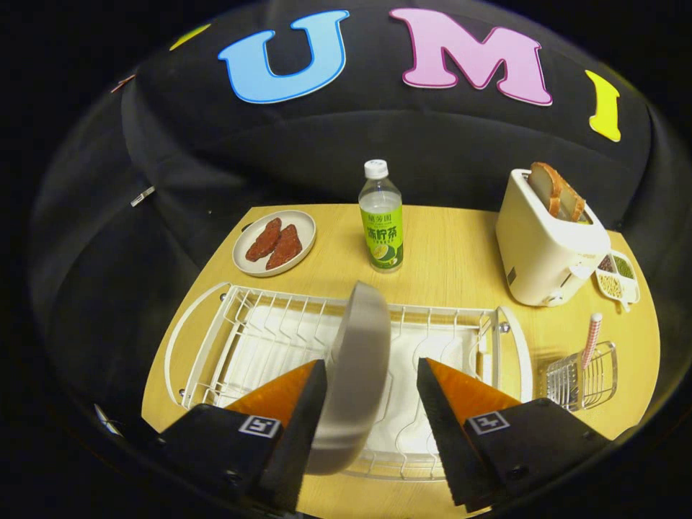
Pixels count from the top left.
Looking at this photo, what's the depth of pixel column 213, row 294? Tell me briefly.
Approximately 455 mm.
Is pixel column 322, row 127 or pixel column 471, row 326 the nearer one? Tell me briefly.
Pixel column 471, row 326, by the look of it.
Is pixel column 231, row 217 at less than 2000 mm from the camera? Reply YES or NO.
YES.
